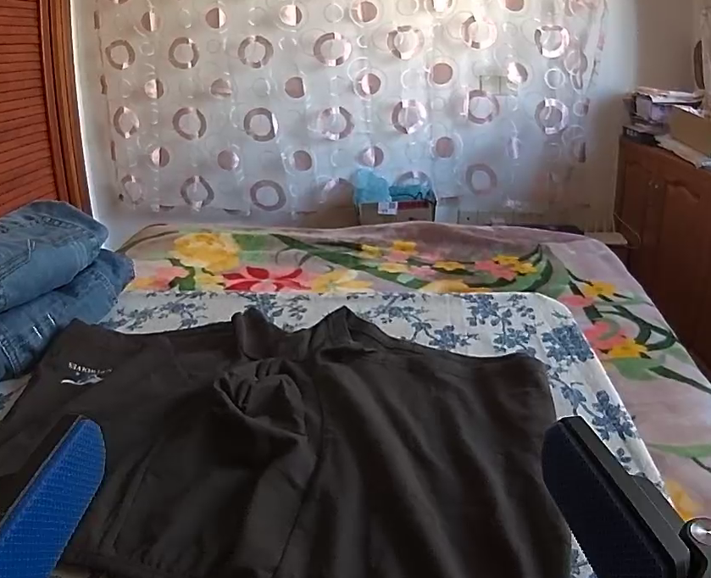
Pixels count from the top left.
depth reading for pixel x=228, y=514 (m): 0.24
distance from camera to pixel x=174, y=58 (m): 2.06
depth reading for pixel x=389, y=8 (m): 1.96
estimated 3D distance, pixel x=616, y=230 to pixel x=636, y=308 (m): 1.26
